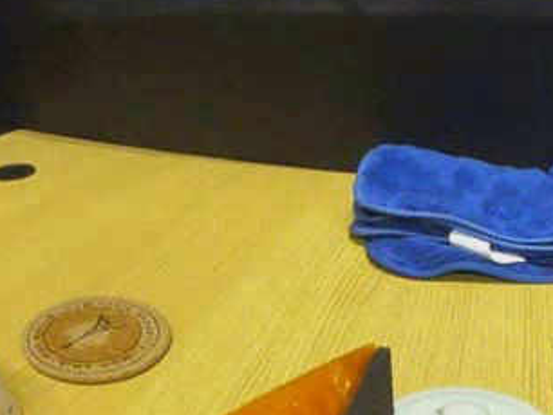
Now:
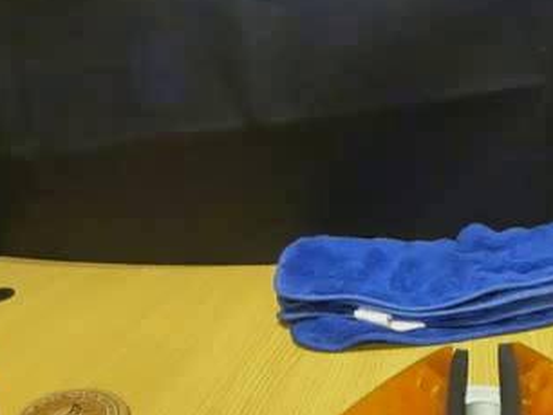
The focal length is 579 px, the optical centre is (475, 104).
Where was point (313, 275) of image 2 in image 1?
[398, 187]
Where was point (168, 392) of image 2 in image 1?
[219, 311]
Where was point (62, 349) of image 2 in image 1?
[87, 245]
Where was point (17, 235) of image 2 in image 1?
[52, 106]
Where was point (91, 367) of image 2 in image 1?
[122, 271]
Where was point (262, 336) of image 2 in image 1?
[332, 252]
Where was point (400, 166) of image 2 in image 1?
[502, 86]
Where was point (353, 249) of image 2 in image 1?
[441, 166]
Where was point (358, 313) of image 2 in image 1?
[453, 236]
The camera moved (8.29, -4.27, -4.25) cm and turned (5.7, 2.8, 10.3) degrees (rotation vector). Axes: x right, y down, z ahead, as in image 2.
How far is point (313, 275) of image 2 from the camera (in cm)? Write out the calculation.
In image 1: (398, 187)
Lens distortion: too large to triangulate
Depth by eye: about 51.5 cm
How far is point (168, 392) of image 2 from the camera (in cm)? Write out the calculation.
In image 1: (219, 311)
Lens distortion: too large to triangulate
Depth by eye: about 34.1 cm
